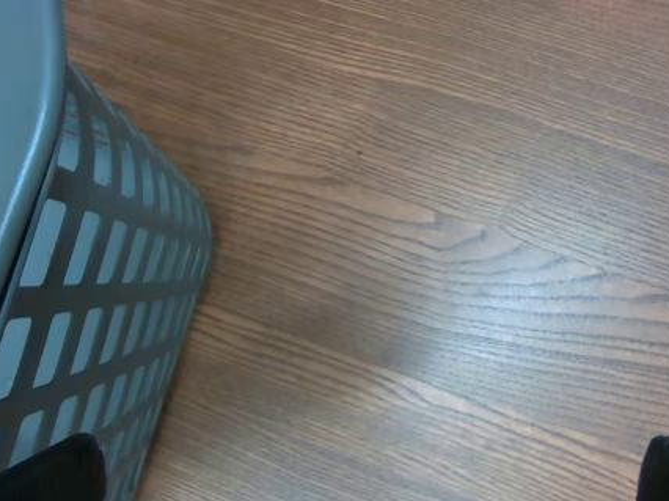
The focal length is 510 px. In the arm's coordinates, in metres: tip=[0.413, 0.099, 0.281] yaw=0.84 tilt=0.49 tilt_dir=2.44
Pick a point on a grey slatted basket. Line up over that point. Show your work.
Grey slatted basket: pixel (33, 300)
Spot straight below the gripper: (369, 344)
Gap right in the image ~ -0.106 m
Gap up in the image ~ 0.030 m
Image right, in the arm's axes = (cos(yaw), sin(yaw)) = (cos(0.84), sin(0.84)) = (0.667, 0.745)
Image up, in the arm's axes = (-sin(yaw), cos(yaw)) = (-0.745, 0.667)
Move = gap right * image right + gap up * image up = -0.106 * (0.667, 0.745) + 0.030 * (-0.745, 0.667) = (-0.093, -0.059) m
New position = tip + move = (0.413, 0.099) + (-0.093, -0.059) = (0.320, 0.040) m
Length of the move = sqrt((-0.093)**2 + (-0.059)**2) = 0.110 m
Already lined up (within 0.02 m)? 0.110 >= 0.02, so no
